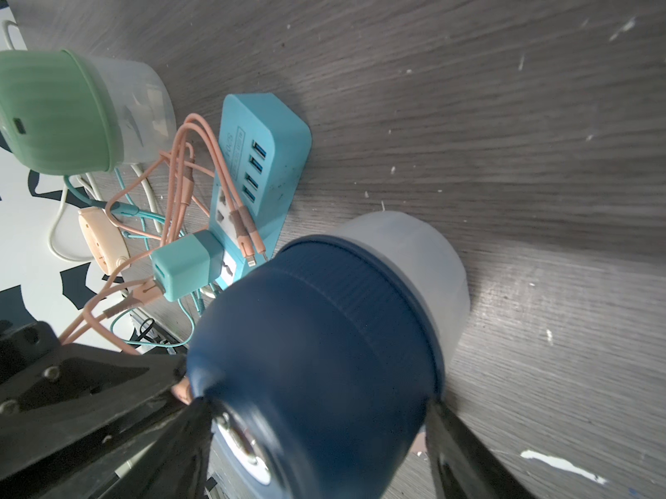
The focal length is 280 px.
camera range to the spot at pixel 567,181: 10.7 cm
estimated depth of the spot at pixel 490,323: 14.5 cm
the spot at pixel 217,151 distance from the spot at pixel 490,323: 19.0 cm
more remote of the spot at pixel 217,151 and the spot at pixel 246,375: The spot at pixel 217,151
